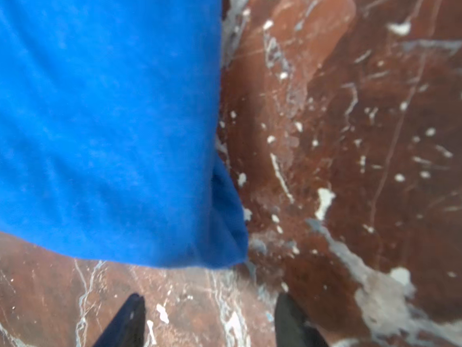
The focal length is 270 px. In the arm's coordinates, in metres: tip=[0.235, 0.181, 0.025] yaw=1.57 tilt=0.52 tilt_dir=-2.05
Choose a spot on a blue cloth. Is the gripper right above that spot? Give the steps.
Blue cloth: at (24, 30)
Spot straight below the gripper: (224, 274)
Gap right in the picture ~ -0.072 m
Gap up in the picture ~ 0.088 m
Picture right, in the arm's axes = (cos(yaw), sin(yaw)) = (cos(1.57), sin(1.57)) = (0.001, 1.000)
Picture up, in the arm's axes = (-sin(yaw), cos(yaw)) = (-1.000, 0.001)
Move = gap right * picture right + gap up * picture up = -0.072 * (0.001, 1.000) + 0.088 * (-1.000, 0.001) = (-0.088, -0.072) m
Target = tip + move = (0.235, 0.181) + (-0.088, -0.072) = (0.147, 0.109) m
Length of the move = sqrt((-0.088)**2 + (-0.072)**2) = 0.114 m
Lined up (within 0.02 m)? 0.114 >= 0.02, so no
